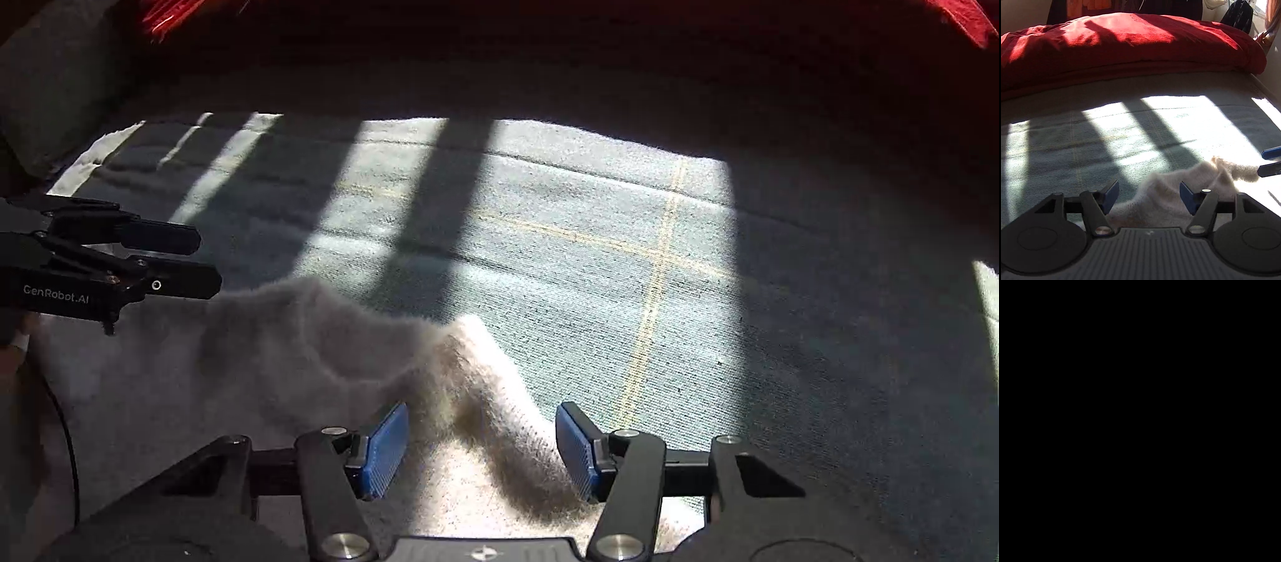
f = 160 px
(1) depth of the fluffy cream sweater seen at (1168, 193)
A. 20.8 centimetres B. 34.0 centimetres
Solution: A
(2) Between the bed seen at (1069, 150) and the fluffy cream sweater seen at (1168, 193), what's the distance?
A. 18.2 centimetres B. 71.8 centimetres C. 36.1 centimetres D. 142.4 centimetres
Solution: A
(3) When you look at this picture and think about how far things are from the camera, which would you say is nearer, the bulky red duvet seen at (1119, 47) or the bed seen at (1069, 150)?
A. the bulky red duvet B. the bed
Solution: B
(4) Note to self: check how much farther point (1133, 109) is from the camera than point (1148, 179).
A. 10.2 centimetres B. 5.9 centimetres
Solution: A
(5) Give the depth of point (1160, 216) relative to the camera.
A. 37.4 centimetres B. 19.3 centimetres C. 72.4 centimetres
Solution: B
(6) Which is closer: point (1142, 104), point (1222, 177)?
A. point (1222, 177) B. point (1142, 104)
Solution: A
(7) What's the camera's distance to point (1190, 89)?
A. 28.6 centimetres B. 65.5 centimetres C. 43.3 centimetres
Solution: C
(8) How far away does point (1055, 28) sit from the point where this was shot?
A. 80.9 centimetres B. 46.1 centimetres
Solution: B
